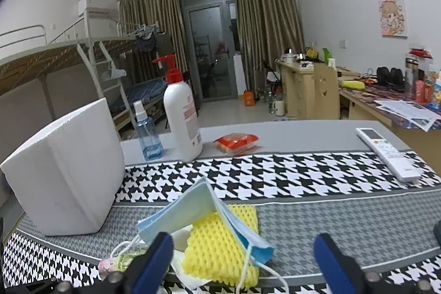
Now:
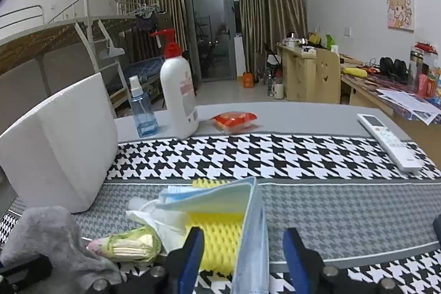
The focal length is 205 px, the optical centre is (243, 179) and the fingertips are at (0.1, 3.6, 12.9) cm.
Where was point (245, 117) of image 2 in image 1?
[247, 138]
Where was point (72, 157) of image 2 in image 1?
[81, 181]
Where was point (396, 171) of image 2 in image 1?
[395, 182]
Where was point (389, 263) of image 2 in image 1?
[391, 272]
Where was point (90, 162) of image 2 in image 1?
[99, 186]
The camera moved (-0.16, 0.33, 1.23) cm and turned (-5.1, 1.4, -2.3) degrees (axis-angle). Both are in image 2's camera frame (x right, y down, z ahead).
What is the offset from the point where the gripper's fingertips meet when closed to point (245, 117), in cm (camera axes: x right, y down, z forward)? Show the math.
Same point in image 1: (247, 138)
Lens distortion: small
Without the rotation = (247, 138) rotated by (5.1, -1.4, 2.3) degrees = (244, 119)
Disparity in y = 119 - 117 = 2 px, too small to triangulate
Depth by eye: about 34.6 cm
Right of the camera: about 0.4 cm
Down from the camera: about -10.9 cm
From the fingertips = (right, down, depth) - fingertips = (0.4, -10.9, 34.6) - (0.1, 3.6, 12.9) = (0.3, -14.5, 21.7) cm
Between the fingers? no
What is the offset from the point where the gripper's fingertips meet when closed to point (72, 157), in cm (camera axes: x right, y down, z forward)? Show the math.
Same point in image 1: (81, 181)
Lens distortion: too large to triangulate
Depth by eye: about 19.7 cm
Right of the camera: about -22.4 cm
Down from the camera: about -3.0 cm
From the fingertips = (right, down, depth) - fingertips = (-22.4, -3.0, 19.7) - (0.1, 3.6, 12.9) = (-22.5, -6.6, 6.8) cm
Between the fingers? no
